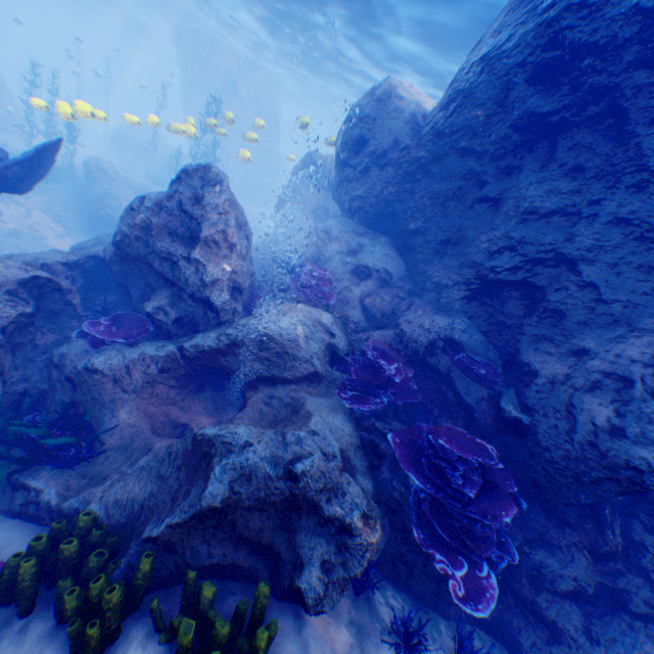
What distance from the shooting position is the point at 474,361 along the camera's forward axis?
5926mm

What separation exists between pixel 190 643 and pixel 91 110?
14.3m

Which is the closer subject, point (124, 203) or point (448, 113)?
point (448, 113)

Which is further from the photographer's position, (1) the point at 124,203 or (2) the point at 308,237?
(1) the point at 124,203

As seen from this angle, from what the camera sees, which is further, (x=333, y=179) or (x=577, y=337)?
(x=333, y=179)

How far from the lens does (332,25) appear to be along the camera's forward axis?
17.9 m

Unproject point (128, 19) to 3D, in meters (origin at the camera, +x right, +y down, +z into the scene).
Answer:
(-22.03, -34.04, 36.25)

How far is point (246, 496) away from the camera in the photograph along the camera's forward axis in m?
3.68

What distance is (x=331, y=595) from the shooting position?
3697mm

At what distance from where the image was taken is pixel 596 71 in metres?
4.84

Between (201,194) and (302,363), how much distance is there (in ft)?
12.6

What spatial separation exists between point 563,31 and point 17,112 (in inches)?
1441

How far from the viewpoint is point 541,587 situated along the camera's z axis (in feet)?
15.5

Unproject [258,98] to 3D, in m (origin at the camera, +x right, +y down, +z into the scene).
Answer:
(-7.14, -23.64, 33.84)

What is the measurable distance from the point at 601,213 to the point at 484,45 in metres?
3.97

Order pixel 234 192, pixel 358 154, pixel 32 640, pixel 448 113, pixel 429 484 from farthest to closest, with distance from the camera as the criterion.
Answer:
1. pixel 234 192
2. pixel 358 154
3. pixel 448 113
4. pixel 429 484
5. pixel 32 640

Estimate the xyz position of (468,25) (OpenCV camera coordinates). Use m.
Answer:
(5.68, -12.13, 13.13)

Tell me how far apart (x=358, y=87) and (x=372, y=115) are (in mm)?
23998

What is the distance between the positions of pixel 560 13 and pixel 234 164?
113ft

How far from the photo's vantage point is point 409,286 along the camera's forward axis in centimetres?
805

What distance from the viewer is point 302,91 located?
3784 centimetres

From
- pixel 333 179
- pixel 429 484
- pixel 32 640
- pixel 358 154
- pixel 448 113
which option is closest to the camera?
pixel 32 640

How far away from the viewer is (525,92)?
5.59 metres
